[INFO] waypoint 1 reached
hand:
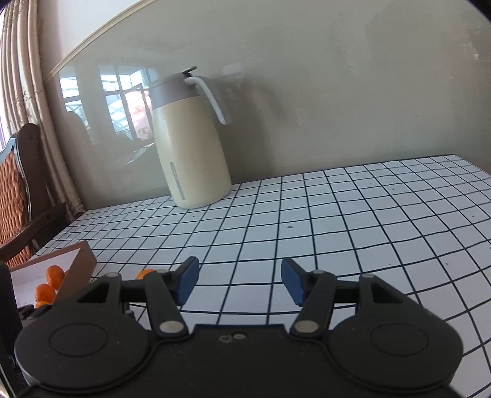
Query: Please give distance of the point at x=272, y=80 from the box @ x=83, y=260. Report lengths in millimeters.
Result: 508 millimeters
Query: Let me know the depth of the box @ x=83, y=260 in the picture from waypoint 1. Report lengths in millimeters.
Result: 298 millimeters
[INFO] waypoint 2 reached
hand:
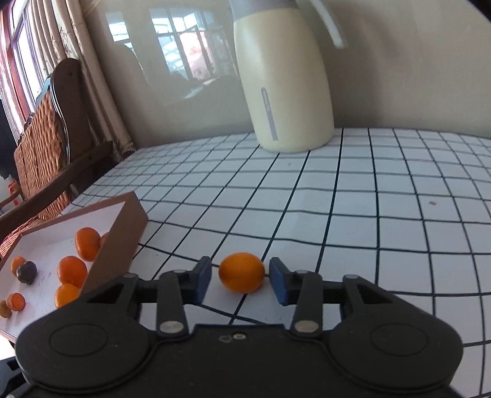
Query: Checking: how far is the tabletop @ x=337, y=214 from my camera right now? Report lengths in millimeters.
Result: 205 millimeters
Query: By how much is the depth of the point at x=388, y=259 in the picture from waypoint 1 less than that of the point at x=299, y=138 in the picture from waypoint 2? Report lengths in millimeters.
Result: 105 millimeters
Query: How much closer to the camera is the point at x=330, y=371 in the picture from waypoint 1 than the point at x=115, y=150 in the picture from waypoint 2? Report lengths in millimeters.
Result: 606 millimeters
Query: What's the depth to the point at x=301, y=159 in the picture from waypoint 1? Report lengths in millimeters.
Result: 506 millimeters
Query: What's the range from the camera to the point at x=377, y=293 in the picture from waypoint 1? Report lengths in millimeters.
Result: 73 millimeters
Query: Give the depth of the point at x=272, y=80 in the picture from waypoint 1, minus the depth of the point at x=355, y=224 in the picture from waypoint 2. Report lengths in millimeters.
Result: 253 millimeters
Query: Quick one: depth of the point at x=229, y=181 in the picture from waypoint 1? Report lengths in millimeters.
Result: 480 millimeters
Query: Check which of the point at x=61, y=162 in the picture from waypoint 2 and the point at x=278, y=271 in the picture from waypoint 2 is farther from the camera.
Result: the point at x=61, y=162 in the picture from waypoint 2
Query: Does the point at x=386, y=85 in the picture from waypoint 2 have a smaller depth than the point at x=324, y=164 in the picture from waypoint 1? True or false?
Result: true
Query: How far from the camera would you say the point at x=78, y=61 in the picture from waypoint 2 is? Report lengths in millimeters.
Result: 470 millimeters
